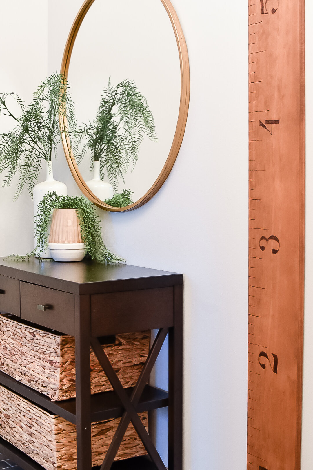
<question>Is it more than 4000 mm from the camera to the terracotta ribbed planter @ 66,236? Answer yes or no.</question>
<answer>No</answer>
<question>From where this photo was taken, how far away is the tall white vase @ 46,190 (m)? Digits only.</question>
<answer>2.00</answer>
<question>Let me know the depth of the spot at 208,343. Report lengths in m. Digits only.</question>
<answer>1.64</answer>
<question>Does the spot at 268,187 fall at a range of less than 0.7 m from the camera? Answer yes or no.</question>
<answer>No</answer>
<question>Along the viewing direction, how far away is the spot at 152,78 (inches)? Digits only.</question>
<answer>69</answer>
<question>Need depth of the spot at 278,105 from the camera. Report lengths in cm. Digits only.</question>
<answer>143</answer>
